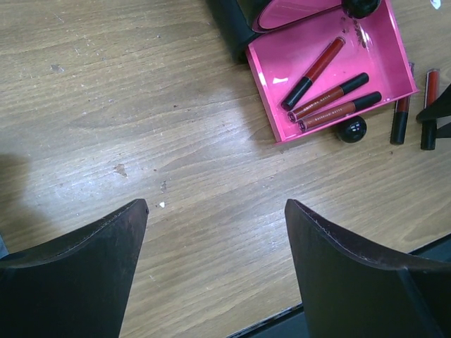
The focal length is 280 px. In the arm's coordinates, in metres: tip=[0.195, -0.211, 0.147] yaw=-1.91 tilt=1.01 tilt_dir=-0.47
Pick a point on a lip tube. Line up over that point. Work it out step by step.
Lip tube: at (329, 53)
Spot straight below the gripper: (193, 206)
Error right in the image ≈ 0.144 m
Error up in the image ≈ 0.168 m
Image right, in the arm's axes = (cos(yaw), sin(yaw)) = (cos(-1.91), sin(-1.91)) = (-0.333, -0.943)
Image up, in the arm's axes = (-sin(yaw), cos(yaw)) = (0.943, -0.333)
Move = error right · image right + error up · image up = 0.144 · (-0.333, -0.943) + 0.168 · (0.943, -0.333) = (0.110, -0.192) m
Target = tip + move = (0.195, -0.211) + (0.110, -0.192) = (0.305, -0.403) m
Distance to move = √(0.110² + (-0.192)²) = 0.221 m
Lined up already (within 0.02 m)? 0.221 ≥ 0.02, so no
